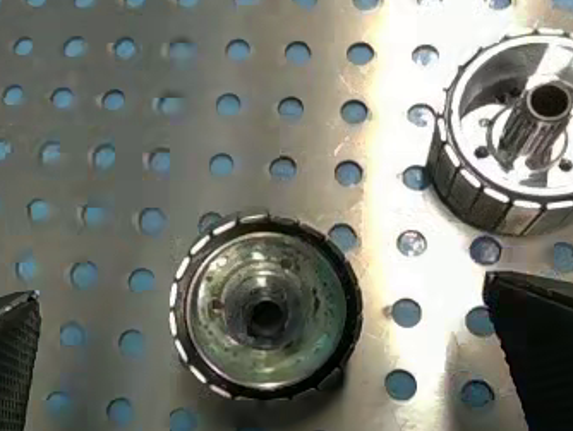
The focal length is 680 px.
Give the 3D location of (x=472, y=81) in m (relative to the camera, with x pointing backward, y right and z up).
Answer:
(-0.146, 0.038, 0.028)

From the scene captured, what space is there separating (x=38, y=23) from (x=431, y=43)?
0.103 meters

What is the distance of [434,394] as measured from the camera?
5.73 inches

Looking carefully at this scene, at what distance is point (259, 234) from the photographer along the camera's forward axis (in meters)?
0.145

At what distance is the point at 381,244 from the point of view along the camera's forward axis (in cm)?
15.5

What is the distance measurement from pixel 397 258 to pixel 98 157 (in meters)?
0.077

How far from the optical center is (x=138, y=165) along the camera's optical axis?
0.542ft

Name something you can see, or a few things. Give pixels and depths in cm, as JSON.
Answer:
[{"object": "metal roller", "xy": [263, 311], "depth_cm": 14.3}]

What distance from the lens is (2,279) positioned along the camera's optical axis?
0.162 m

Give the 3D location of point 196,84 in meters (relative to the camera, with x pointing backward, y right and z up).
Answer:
(-0.168, -0.023, 0.033)

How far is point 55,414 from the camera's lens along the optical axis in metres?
0.150

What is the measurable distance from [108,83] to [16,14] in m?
0.037

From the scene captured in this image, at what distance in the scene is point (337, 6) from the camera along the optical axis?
0.554 ft

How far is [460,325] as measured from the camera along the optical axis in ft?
0.490

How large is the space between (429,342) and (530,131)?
0.048m
